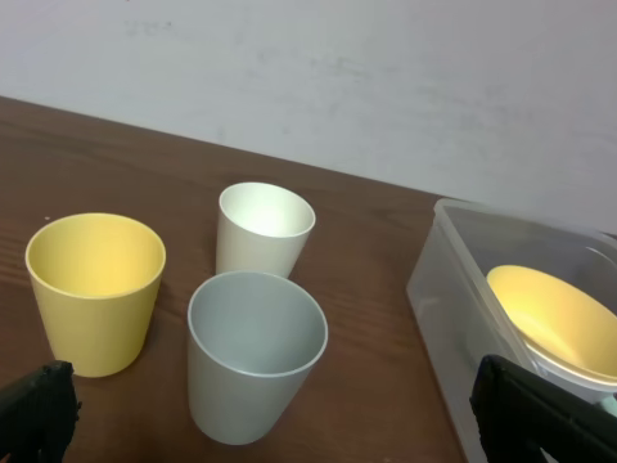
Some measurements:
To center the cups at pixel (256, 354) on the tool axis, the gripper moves 0.6 centimeters left and 12.6 centimeters down.
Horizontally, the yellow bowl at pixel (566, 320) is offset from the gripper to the right.
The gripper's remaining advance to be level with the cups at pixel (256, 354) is 14.7 centimeters.
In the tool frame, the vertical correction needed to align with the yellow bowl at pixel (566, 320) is 15.3 centimeters down.
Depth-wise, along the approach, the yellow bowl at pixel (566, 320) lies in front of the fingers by 21.7 centimeters.
